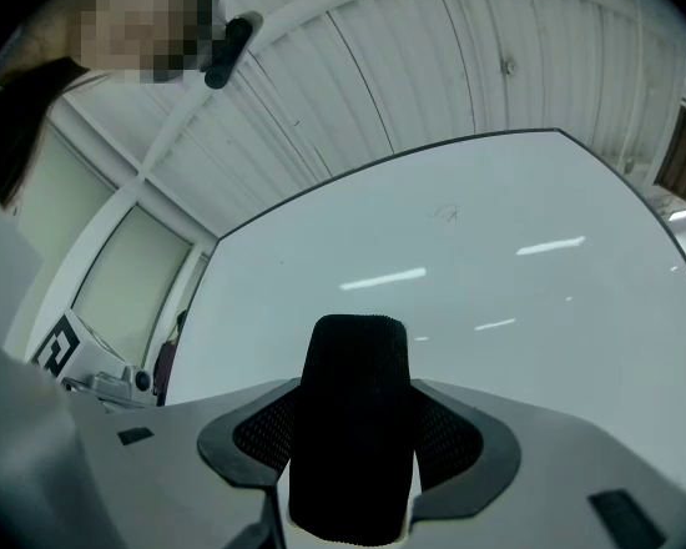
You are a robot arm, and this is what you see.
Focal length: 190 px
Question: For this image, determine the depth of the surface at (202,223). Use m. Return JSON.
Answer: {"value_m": 1.865}

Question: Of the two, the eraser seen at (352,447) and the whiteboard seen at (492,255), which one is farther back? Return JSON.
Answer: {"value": "whiteboard"}

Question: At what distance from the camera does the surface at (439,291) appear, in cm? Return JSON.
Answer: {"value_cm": 21.6}

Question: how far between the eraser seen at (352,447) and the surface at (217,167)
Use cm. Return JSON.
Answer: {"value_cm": 208.7}

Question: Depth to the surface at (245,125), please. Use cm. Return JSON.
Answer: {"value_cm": 122.3}

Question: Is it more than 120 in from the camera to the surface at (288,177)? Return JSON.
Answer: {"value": false}

